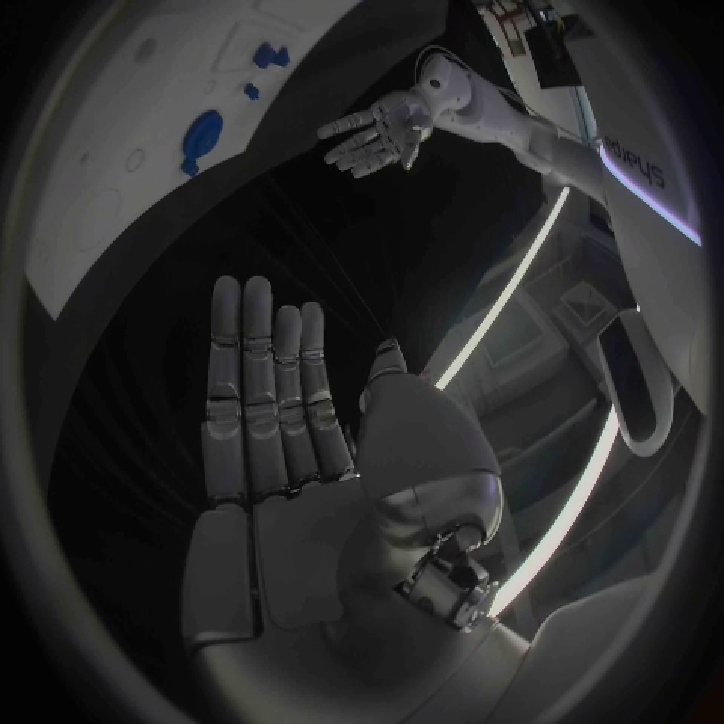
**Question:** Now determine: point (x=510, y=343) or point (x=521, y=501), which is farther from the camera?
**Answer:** Farther: point (x=510, y=343)

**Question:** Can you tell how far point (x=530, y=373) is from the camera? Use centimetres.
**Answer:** 182cm.

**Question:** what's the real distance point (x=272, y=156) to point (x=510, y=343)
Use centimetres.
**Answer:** I'd say 271cm.

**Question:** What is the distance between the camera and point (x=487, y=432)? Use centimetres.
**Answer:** Point (x=487, y=432) sits about 185cm away.

